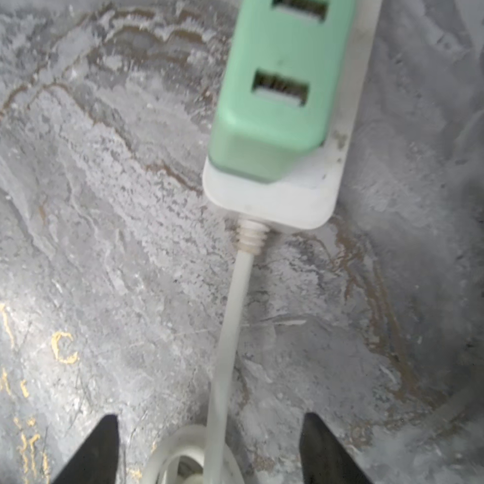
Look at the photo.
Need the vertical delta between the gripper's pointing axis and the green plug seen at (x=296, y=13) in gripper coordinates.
up: 0.097m

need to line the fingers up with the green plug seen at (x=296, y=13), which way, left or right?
right

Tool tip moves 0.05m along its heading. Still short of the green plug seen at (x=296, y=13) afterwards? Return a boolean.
false

